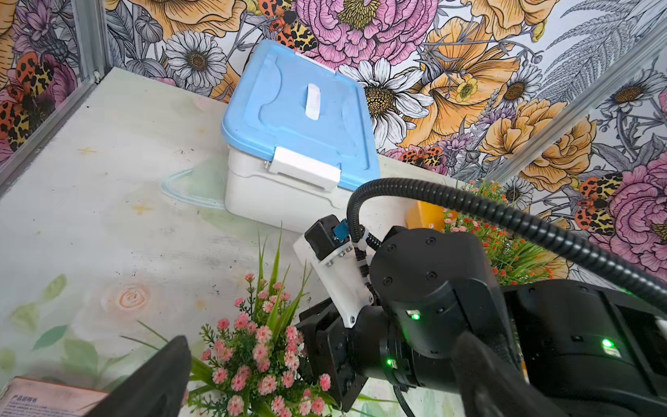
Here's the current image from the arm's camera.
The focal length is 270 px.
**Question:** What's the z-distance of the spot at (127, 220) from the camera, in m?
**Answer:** 0.384 meters

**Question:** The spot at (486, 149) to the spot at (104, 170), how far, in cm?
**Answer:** 101.0 centimeters

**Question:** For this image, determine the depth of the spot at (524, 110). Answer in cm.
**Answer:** 81.4 centimeters

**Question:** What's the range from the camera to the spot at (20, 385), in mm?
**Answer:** 229 millimeters

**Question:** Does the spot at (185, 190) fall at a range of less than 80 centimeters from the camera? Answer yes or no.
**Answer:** Yes

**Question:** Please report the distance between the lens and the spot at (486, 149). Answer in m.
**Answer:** 0.909 meters

